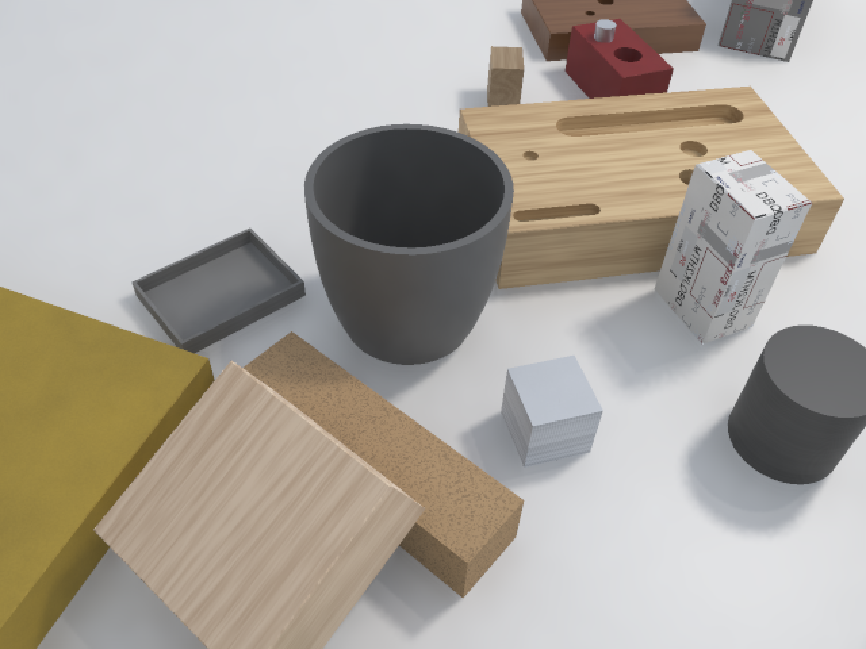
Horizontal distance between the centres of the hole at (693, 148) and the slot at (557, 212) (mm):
99
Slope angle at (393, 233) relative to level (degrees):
77
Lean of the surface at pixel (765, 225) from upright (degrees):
0
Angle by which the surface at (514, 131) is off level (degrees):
0
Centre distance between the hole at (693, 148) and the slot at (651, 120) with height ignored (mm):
33
